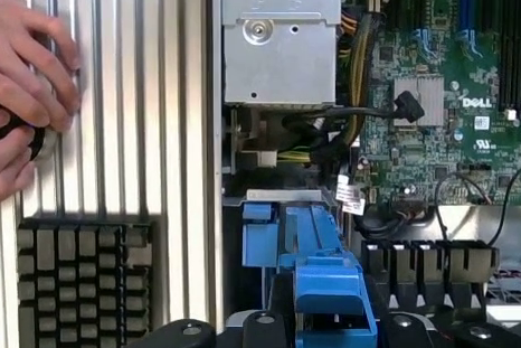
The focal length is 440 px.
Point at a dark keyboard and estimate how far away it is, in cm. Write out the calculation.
Position in the image: (83, 295)
Endpoints: (19, 306), (150, 304)
Span in the image = √((150 − 19)² + (306 − 304)²) = 131 px
True span ≈ 12.0 cm
Distance = focal length × true span ÷ span in the image = 440 × 12.0 ÷ 131 = 40.3 cm
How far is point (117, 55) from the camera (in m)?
0.416
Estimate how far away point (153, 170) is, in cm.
42.3
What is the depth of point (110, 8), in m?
0.412
